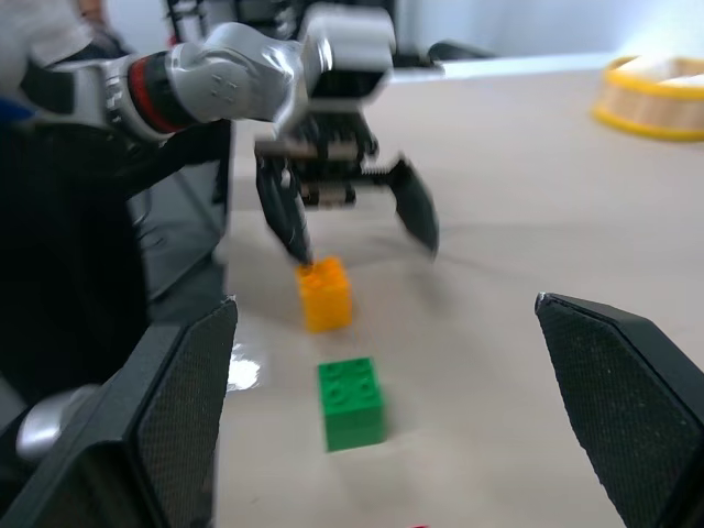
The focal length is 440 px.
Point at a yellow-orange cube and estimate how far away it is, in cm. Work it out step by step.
Position in the image: (325, 294)
Endpoints: (318, 259), (332, 331)
Size in pixels = √((332 − 318)² + (331 − 259)²) = 73 px
True size ≈ 4.9 cm
Distance = focal length × true size ÷ size in pixels = 440 × 4.9 ÷ 73 = 29.5 cm
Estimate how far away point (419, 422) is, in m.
0.237
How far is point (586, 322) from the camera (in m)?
0.082
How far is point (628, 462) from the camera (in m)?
0.071
